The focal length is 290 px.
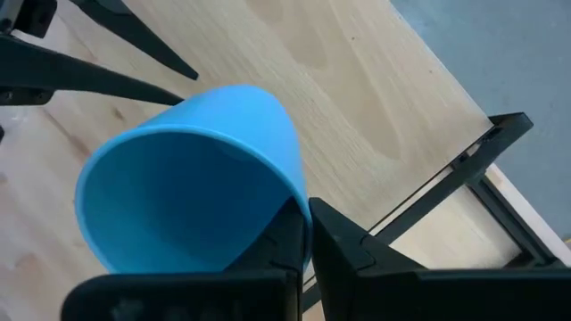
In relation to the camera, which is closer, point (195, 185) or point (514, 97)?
point (195, 185)

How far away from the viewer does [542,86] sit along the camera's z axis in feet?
3.554

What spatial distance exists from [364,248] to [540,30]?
1462mm

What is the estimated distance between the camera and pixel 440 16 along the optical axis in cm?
107.5

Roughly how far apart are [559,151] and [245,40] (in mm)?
1397

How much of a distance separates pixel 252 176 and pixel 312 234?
0.076 meters

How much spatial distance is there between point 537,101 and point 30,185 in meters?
1.503

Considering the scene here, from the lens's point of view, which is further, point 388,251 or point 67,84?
point 67,84

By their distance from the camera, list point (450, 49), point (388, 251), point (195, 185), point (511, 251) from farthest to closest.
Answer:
point (450, 49)
point (511, 251)
point (195, 185)
point (388, 251)

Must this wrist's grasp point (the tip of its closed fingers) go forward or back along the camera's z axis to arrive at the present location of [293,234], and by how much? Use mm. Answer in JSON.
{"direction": "back", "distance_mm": 35}

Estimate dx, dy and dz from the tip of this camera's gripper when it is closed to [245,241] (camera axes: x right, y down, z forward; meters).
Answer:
(-0.028, 0.020, 0.027)

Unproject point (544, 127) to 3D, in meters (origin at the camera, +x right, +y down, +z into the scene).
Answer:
(0.996, -0.124, 1.092)

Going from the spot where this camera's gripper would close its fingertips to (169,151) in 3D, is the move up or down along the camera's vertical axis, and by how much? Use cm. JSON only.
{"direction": "up", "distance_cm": 2.2}

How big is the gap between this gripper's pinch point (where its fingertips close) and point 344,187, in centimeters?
11.7

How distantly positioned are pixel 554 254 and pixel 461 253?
10.6 centimetres

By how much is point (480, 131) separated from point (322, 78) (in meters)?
0.121

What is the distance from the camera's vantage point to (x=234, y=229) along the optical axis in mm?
142

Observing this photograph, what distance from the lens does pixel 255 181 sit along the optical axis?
0.159m

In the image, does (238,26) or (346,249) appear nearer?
(346,249)

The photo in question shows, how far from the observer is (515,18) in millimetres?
1069

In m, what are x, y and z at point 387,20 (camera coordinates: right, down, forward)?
(0.075, -0.100, 0.207)

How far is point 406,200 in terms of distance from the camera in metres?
0.216

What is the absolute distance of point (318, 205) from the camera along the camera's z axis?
0.320ft

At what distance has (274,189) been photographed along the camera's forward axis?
0.489ft

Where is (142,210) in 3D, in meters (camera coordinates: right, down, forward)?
(-0.059, 0.021, 0.120)

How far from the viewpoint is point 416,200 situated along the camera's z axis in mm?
215

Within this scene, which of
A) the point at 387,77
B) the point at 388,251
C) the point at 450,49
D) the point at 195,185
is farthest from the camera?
the point at 450,49
